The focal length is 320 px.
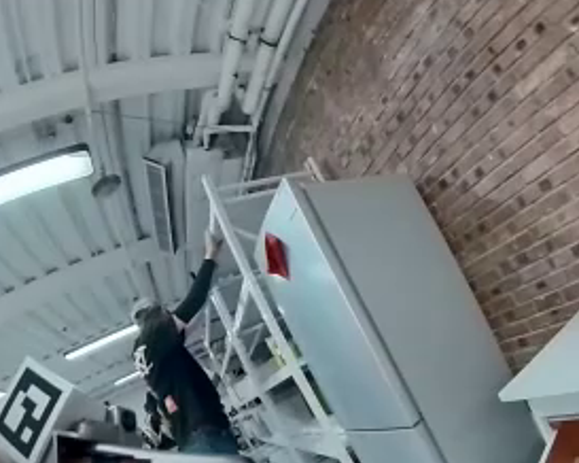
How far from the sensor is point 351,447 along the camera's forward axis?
45.20 inches

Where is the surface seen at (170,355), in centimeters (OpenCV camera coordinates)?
(-60.5, 56.8, 152.6)

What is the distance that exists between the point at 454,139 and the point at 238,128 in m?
1.590

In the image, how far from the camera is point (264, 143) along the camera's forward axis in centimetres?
268.2

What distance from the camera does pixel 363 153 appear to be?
1.673 m

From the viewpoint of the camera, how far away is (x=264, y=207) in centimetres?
181.6

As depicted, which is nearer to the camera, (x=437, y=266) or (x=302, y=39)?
(x=437, y=266)

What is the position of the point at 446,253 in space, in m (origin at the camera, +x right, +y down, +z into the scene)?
(0.603, 0.064, 1.164)

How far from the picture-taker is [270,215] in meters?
1.222

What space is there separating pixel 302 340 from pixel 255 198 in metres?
0.843

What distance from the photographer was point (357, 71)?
161.1cm

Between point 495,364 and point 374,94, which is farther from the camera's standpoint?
point 374,94

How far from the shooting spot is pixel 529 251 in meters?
0.934

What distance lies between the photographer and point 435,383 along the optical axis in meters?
0.847

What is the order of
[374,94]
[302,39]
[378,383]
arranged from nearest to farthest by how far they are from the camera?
[378,383]
[374,94]
[302,39]

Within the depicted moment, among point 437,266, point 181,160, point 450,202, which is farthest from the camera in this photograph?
point 181,160

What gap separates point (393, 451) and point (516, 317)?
0.708 m

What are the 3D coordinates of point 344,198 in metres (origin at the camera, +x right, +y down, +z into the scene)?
(0.185, -0.116, 1.132)

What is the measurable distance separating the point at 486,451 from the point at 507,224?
832mm

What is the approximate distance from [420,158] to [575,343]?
1.009 metres

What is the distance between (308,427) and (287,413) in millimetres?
399

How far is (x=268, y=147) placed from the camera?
8.761 feet

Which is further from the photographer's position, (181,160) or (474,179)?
(181,160)
